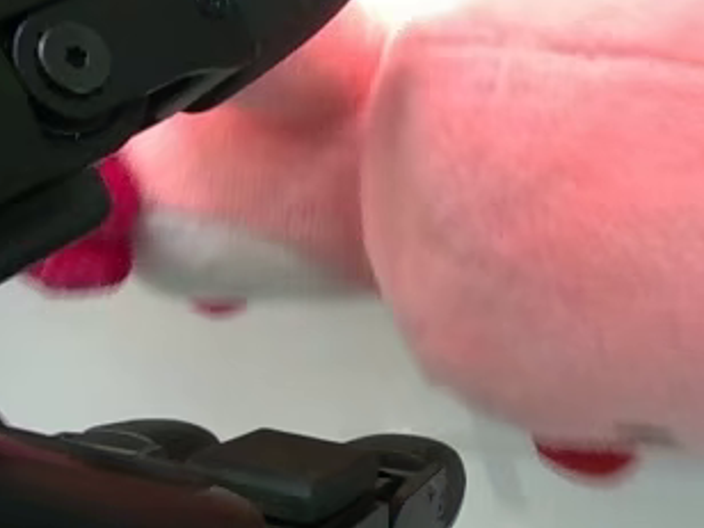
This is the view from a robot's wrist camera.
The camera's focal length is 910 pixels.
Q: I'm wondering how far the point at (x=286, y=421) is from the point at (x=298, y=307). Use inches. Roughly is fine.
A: Looks like 3 in.
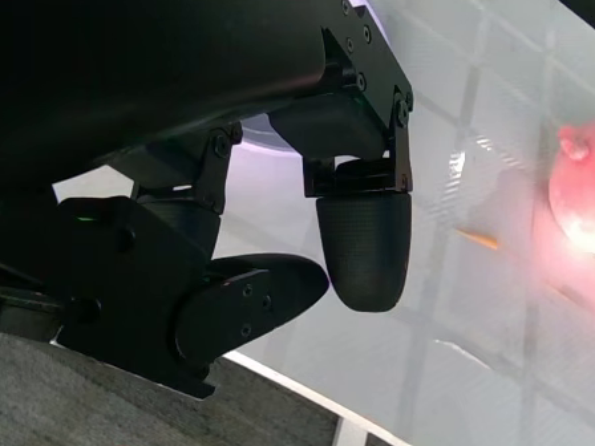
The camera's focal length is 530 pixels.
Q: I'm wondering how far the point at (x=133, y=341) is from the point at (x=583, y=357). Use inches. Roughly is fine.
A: Looks like 15 in.
